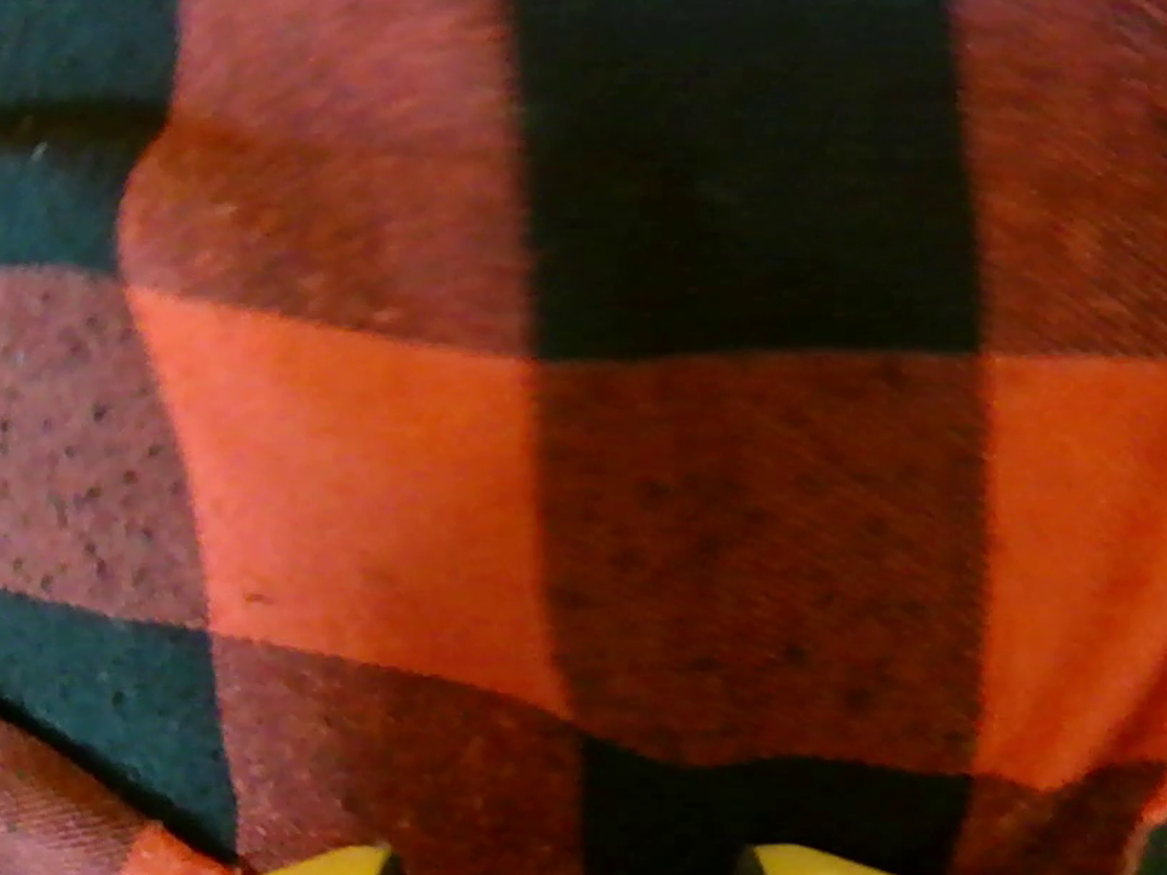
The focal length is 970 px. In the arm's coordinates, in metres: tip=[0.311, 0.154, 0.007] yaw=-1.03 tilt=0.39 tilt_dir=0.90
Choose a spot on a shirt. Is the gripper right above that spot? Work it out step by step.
Shirt: pixel (479, 245)
Where the gripper would land: (553, 843)
Gap right in the image ≈ -0.006 m
Gap up in the image ≈ 0.061 m
Image right, in the arm's axes = (cos(yaw), sin(yaw)) = (cos(-1.03), sin(-1.03)) = (0.515, -0.857)
Image up, in the arm's axes = (-sin(yaw), cos(yaw)) = (0.857, 0.515)
Move = gap right · image right + gap up · image up = -0.006 · (0.515, -0.857) + 0.061 · (0.857, 0.515) = (0.049, 0.037) m
Goal = tip + move = (0.311, 0.154) + (0.049, 0.037) = (0.360, 0.191) m
Length of the move = √(0.049² + 0.037²) = 0.061 m
Lined up (within 0.02 m)? 0.061 ≥ 0.02, so no
